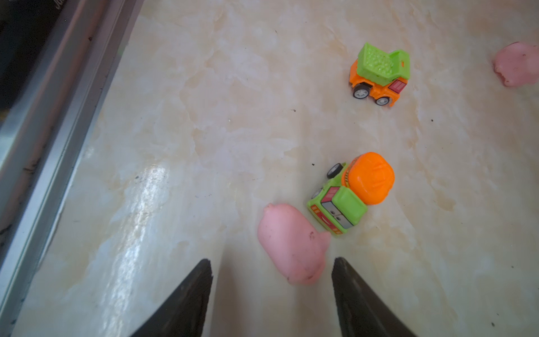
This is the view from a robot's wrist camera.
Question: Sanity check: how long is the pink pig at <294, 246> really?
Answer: In real life, the pink pig at <294, 246> is about 4.2 centimeters long.

